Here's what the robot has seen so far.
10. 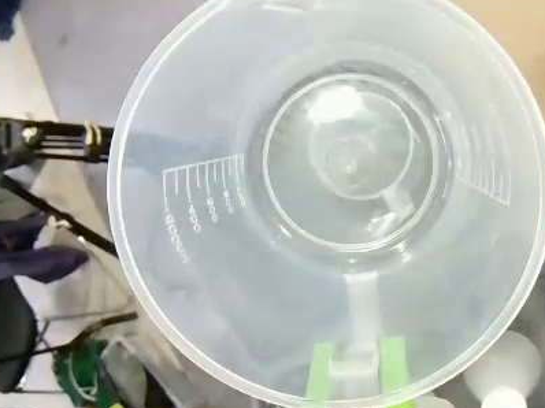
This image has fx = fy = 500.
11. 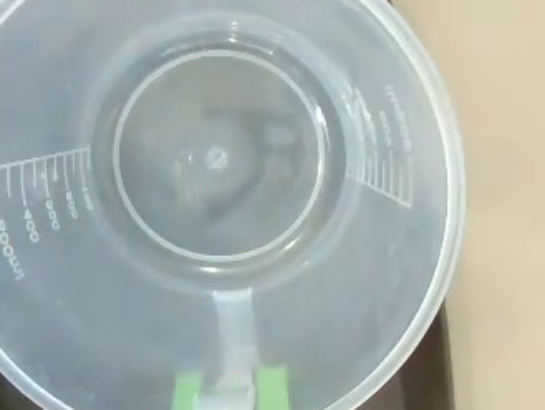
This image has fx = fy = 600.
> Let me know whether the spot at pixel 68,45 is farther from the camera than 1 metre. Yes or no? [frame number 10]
Yes
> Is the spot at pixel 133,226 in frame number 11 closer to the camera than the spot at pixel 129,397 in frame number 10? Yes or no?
Yes
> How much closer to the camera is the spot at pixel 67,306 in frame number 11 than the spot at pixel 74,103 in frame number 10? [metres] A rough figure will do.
1.9 metres
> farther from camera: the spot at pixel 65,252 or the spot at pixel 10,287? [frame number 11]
The spot at pixel 65,252
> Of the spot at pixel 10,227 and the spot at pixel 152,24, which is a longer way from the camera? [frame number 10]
The spot at pixel 152,24
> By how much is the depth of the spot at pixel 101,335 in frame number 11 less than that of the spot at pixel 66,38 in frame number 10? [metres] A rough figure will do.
1.9 metres
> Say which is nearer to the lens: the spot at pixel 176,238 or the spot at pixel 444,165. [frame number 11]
The spot at pixel 444,165
